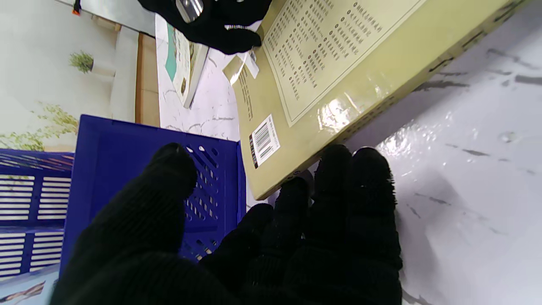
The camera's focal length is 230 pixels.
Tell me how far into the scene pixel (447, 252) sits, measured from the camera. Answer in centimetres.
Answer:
8.9
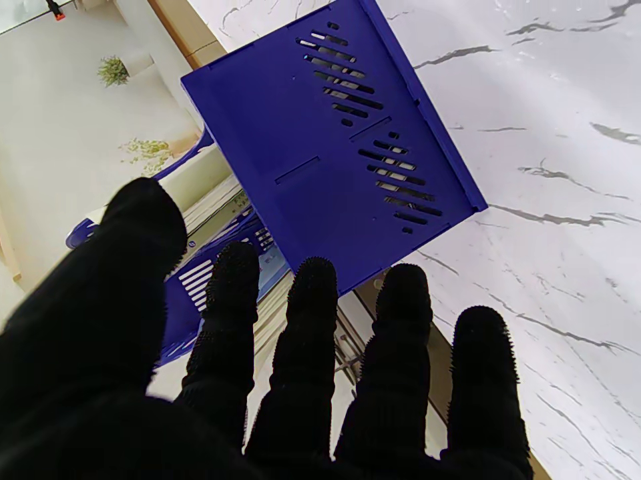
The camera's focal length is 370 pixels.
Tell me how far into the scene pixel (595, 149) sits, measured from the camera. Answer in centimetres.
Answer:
16.0
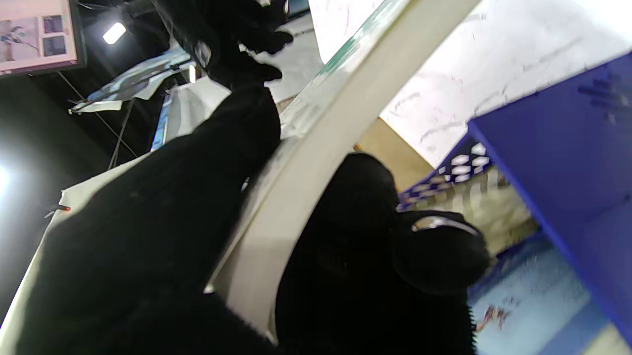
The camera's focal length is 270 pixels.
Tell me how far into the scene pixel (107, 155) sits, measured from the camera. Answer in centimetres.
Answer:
360.6
